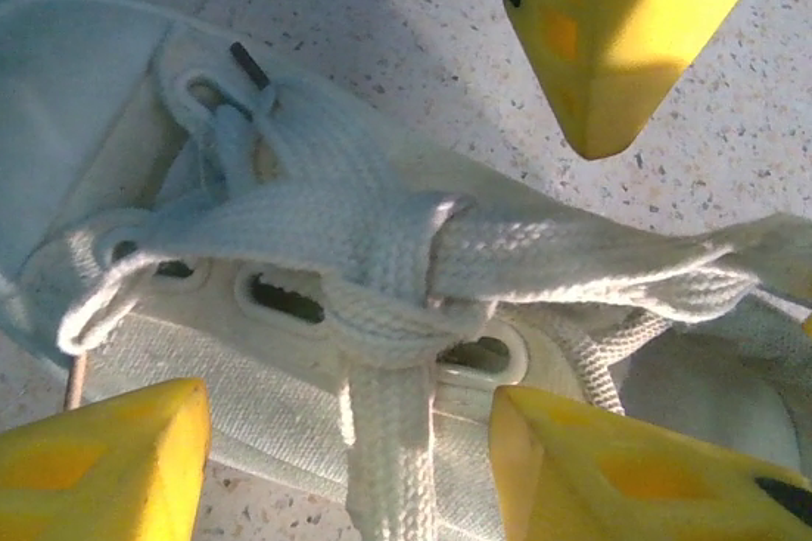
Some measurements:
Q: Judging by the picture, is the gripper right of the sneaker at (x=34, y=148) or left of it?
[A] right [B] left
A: A
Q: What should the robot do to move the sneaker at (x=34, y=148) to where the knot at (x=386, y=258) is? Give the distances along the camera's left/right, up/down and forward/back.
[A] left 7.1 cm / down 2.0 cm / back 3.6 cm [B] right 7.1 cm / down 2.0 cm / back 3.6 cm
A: B
